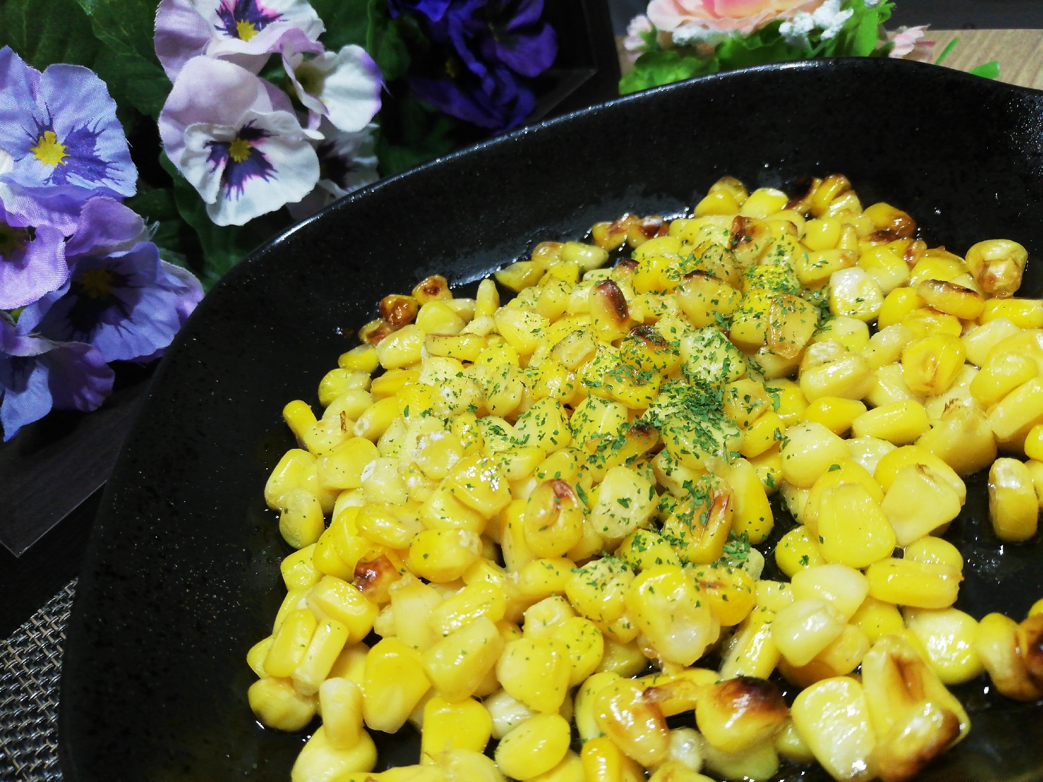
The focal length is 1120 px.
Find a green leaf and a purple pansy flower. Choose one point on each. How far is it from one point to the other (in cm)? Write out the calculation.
Green leaf: pixel (220, 235), depth: about 28.4 cm
Purple pansy flower: pixel (116, 290), depth: about 26.2 cm
Offset in the image plane: about 2.4 cm
Depth offset = 28.4 - 26.2 = 2.2 cm
Total distance = sqrt(offset in the image plane^2 + depth offset^2) = sqrt(2.4^2 + 2.2^2) = 3.3 cm
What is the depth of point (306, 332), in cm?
26.0
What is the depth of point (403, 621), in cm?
20.3
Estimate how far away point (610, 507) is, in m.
0.210
